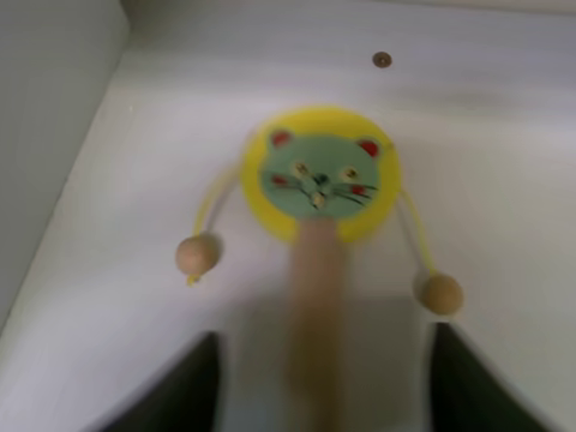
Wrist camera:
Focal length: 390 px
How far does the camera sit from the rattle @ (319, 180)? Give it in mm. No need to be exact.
143mm
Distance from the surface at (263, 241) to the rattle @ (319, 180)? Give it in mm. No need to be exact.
31mm
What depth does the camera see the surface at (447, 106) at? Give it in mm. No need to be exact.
159mm
